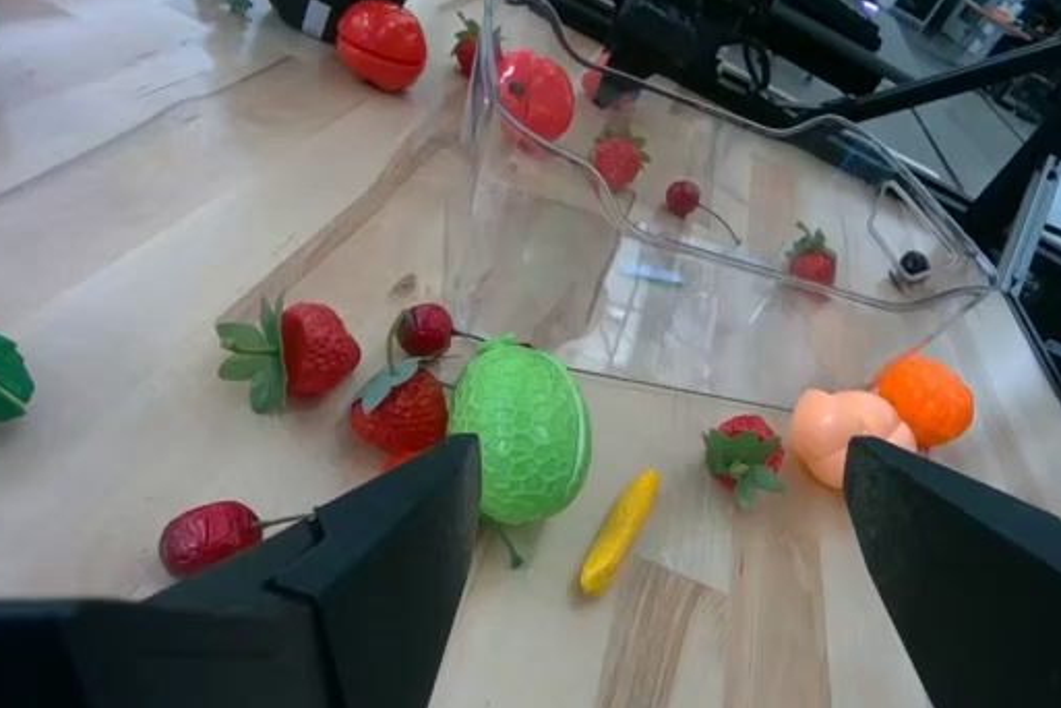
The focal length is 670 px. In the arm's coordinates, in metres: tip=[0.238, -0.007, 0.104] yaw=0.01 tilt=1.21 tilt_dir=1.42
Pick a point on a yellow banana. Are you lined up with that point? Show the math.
Yellow banana: pixel (633, 504)
Spot straight below the gripper: (490, 692)
Gap right in the image ≈ 0.038 m
Gap up in the image ≈ 0.061 m
Image right, in the arm's axes = (cos(yaw), sin(yaw)) = (cos(0.01), sin(0.01)) = (1.000, 0.010)
Image up, in the arm's axes = (-sin(yaw), cos(yaw)) = (-0.010, 1.000)
Move = gap right × image right + gap up × image up = 0.038 × (1.000, 0.010) + 0.061 × (-0.010, 1.000) = (0.037, 0.061) m
Target = tip + move = (0.238, -0.007) + (0.037, 0.061) = (0.275, 0.054) m
Distance to move = √(0.037² + 0.061²) = 0.071 m
Lined up (within 0.02 m)? 0.071 ≥ 0.02, so no
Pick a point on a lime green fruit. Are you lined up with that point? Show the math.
Lime green fruit: pixel (520, 404)
Spot straight below the gripper: (490, 692)
Gap right in the image ≈ -0.009 m, ignoring height (the point only appears right of the landing spot because of the viewpoint)
Gap up in the image ≈ 0.074 m
Image right, in the arm's axes = (cos(yaw), sin(yaw)) = (cos(0.01), sin(0.01)) = (1.000, 0.010)
Image up, in the arm's axes = (-sin(yaw), cos(yaw)) = (-0.010, 1.000)
Move = gap right × image right + gap up × image up = -0.009 × (1.000, 0.010) + 0.074 × (-0.010, 1.000) = (-0.010, 0.074) m
Target = tip + move = (0.238, -0.007) + (-0.010, 0.074) = (0.228, 0.067) m
Distance to move = √((-0.010)² + 0.074²) = 0.075 m
Lined up (within 0.02 m)? 0.075 ≥ 0.02, so no
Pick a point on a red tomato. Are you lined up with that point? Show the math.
Red tomato: pixel (381, 38)
Spot straight below the gripper: (490, 692)
Gap right in the image ≈ -0.108 m
Gap up in the image ≈ 0.302 m
Image right, in the arm's axes = (cos(yaw), sin(yaw)) = (cos(0.01), sin(0.01)) = (1.000, 0.010)
Image up, in the arm's axes = (-sin(yaw), cos(yaw)) = (-0.010, 1.000)
Move = gap right × image right + gap up × image up = -0.108 × (1.000, 0.010) + 0.302 × (-0.010, 1.000) = (-0.111, 0.301) m
Target = tip + move = (0.238, -0.007) + (-0.111, 0.301) = (0.127, 0.294) m
Distance to move = √((-0.111)² + 0.301²) = 0.321 m
Lined up (within 0.02 m)? 0.321 ≥ 0.02, so no
